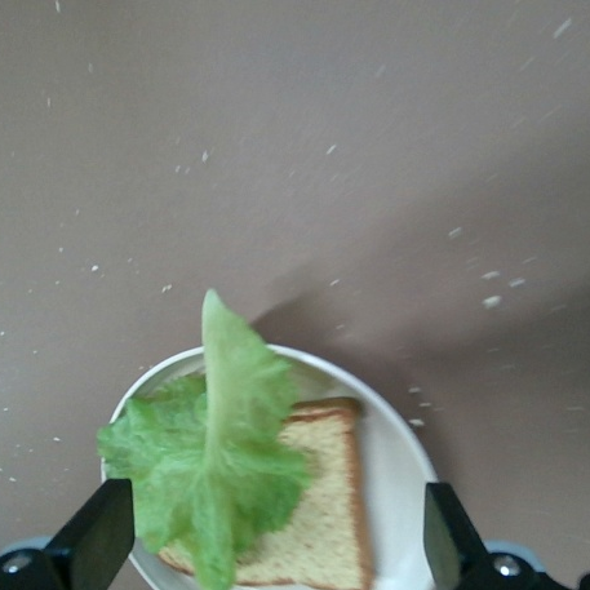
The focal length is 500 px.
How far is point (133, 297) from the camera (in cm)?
29.4
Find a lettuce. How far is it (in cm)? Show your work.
Location: (217, 483)
Endpoints: (149, 395), (293, 509)
Size in the image = sqrt((293 - 149)^2 + (509 - 395)^2) = 184 px
Actual size: about 10.2 cm
Depth = focal length * actual size / size in the image = 500 * 10.2 / 184 = 27.7 cm
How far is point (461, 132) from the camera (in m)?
0.230
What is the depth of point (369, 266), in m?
0.256
